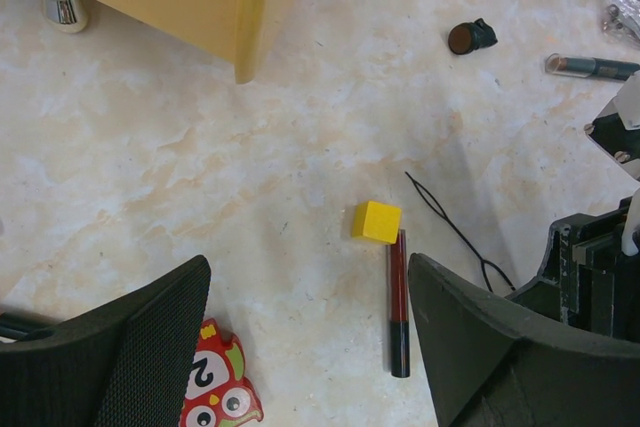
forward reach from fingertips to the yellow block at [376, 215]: 3.4 inches
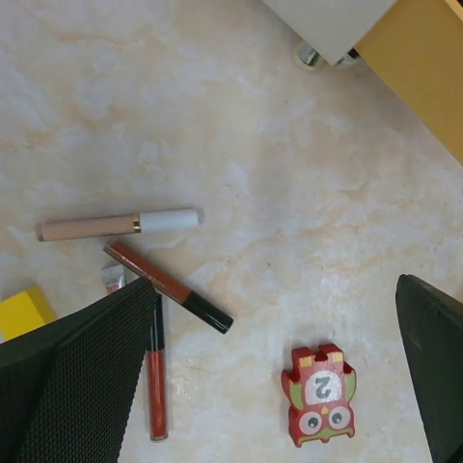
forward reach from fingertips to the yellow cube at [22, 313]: 1.8 inches
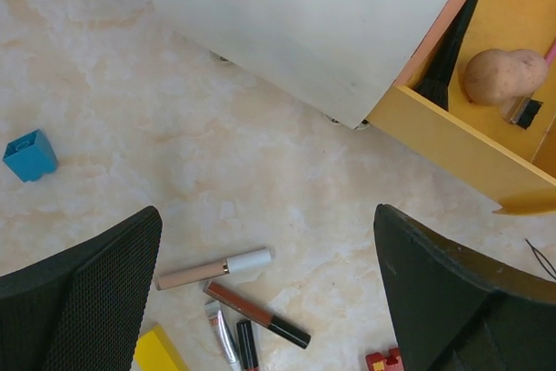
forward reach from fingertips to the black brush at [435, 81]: 5.7 inches
